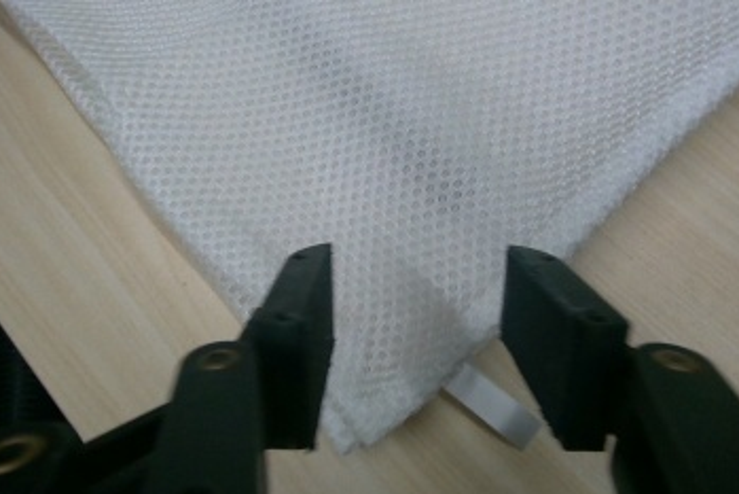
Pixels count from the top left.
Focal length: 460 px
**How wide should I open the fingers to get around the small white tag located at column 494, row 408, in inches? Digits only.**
0.4

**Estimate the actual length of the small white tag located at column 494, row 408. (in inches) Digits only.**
1.1

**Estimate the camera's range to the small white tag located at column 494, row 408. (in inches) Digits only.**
5.4

